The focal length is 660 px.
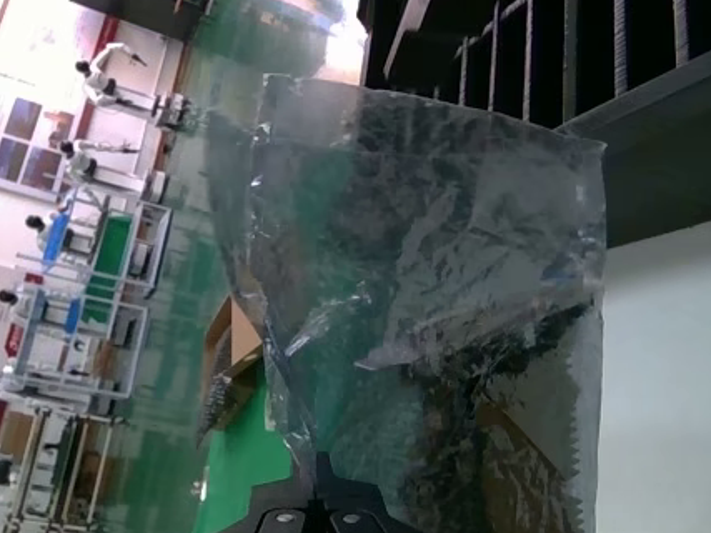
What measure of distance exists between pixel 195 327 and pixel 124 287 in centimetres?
174.8

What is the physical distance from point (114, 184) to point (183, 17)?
224.8 cm

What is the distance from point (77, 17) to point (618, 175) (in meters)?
8.530

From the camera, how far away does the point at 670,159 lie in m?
0.387

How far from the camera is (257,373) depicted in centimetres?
120.2

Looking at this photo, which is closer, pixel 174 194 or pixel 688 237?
pixel 688 237

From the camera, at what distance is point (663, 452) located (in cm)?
45.1

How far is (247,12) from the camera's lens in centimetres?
590.6

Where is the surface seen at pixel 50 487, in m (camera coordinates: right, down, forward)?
(-2.806, 2.041, 5.832)

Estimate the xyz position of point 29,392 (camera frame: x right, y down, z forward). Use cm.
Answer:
(-311.8, 121.0, 600.0)

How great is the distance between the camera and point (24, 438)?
604.0 cm

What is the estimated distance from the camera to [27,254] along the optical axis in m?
7.008

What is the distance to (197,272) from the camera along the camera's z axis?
17.404 feet

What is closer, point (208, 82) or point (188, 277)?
point (188, 277)

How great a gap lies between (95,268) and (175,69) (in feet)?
10.180

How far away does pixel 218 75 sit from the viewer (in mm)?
6423

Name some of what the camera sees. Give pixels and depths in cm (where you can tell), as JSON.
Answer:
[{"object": "tray", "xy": [690, 39], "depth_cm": 35.3}, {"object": "wrinkled bag", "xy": [423, 307]}]

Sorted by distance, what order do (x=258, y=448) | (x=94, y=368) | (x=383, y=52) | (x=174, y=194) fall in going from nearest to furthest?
(x=383, y=52), (x=258, y=448), (x=94, y=368), (x=174, y=194)
